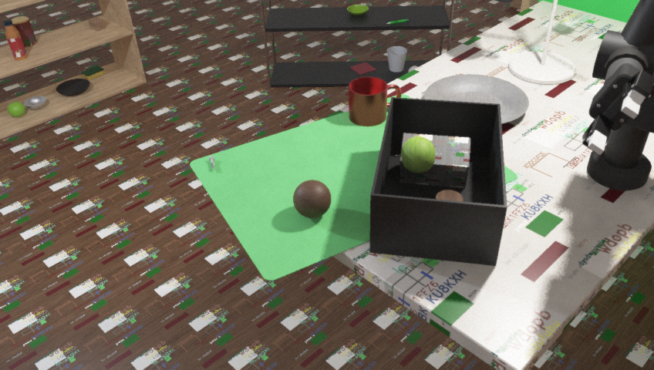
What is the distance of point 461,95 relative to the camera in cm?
137.2

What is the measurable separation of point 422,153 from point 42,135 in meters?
1.962

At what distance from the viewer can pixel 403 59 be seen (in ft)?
8.904

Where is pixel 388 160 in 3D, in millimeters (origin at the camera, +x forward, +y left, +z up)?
(1154, -117, 46)

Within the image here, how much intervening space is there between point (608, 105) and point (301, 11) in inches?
79.11

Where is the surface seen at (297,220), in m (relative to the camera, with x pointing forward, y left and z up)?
(1.056, 0.052, -0.061)

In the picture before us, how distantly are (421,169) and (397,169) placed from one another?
142 millimetres

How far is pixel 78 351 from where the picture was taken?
159.6 cm

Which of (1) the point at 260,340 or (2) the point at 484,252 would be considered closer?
(2) the point at 484,252

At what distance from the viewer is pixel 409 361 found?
1536 mm

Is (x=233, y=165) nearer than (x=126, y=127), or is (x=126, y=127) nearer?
(x=233, y=165)

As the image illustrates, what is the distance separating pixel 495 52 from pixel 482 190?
590 millimetres

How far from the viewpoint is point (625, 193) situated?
1084mm

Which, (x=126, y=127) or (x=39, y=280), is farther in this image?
(x=126, y=127)

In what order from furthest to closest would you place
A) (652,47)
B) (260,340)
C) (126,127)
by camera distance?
(126,127)
(260,340)
(652,47)

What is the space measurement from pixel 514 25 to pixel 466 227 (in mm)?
971

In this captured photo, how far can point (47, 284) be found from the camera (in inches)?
70.51

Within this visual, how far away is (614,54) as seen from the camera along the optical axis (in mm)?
942

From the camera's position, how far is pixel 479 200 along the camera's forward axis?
3.535 feet

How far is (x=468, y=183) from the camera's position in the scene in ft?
3.659

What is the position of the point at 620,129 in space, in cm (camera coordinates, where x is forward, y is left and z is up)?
(105.0, -50.9, 9.7)

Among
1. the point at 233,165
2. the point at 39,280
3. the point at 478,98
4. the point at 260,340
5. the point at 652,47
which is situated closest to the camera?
the point at 652,47

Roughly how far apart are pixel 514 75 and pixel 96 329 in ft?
4.195
